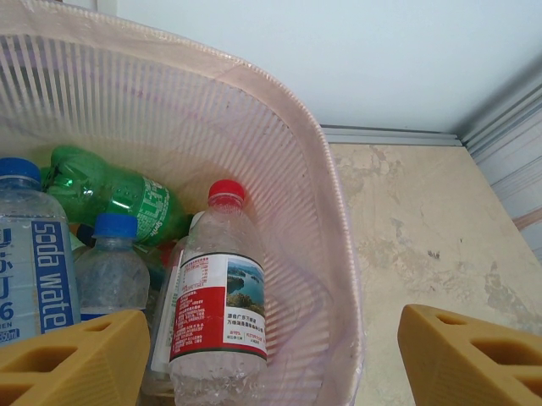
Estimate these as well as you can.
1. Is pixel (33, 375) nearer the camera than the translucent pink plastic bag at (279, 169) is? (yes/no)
Yes.
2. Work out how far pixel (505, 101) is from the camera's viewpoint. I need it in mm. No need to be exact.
About 849 mm.
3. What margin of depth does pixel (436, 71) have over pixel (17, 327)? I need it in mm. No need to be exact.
About 561 mm.
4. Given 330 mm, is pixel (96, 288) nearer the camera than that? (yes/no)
Yes.
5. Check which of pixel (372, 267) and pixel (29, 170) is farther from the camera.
Pixel (372, 267).
